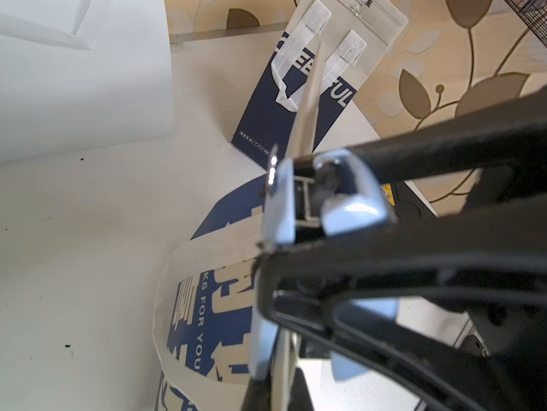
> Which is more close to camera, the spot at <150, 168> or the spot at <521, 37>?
The spot at <150, 168>
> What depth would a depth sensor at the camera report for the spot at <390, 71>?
Around 69.2 cm
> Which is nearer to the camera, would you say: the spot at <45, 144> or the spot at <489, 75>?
The spot at <45, 144>
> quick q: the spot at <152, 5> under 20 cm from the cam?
No
